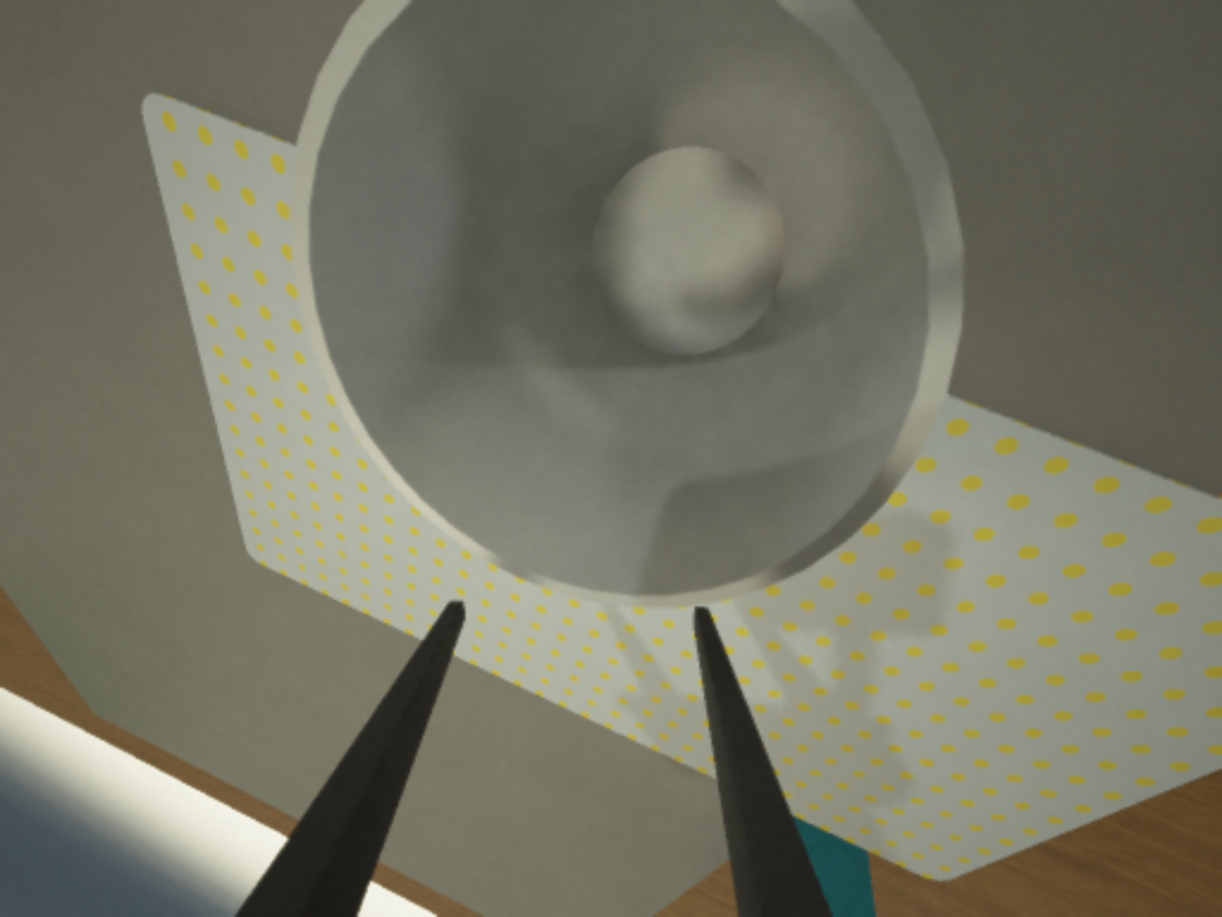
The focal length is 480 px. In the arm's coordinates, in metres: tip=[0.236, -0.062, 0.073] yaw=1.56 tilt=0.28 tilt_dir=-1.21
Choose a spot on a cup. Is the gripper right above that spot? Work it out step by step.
Cup: pixel (628, 280)
Where the gripper would land: (640, 472)
Error right in the image ≈ -0.006 m
Error up in the image ≈ 0.074 m
Image right, in the arm's axes = (cos(yaw), sin(yaw)) = (cos(1.56), sin(1.56)) = (0.011, 1.000)
Image up, in the arm's axes = (-sin(yaw), cos(yaw)) = (-1.000, 0.011)
Move = error right · image right + error up · image up = -0.006 · (0.011, 1.000) + 0.074 · (-1.000, 0.011) = (-0.074, -0.005) m
Target = tip + move = (0.236, -0.062) + (-0.074, -0.005) = (0.162, -0.067) m
Length of the move = √((-0.074)² + (-0.005)²) = 0.074 m
Lined up (within 0.02 m)? 0.074 ≥ 0.02, so no
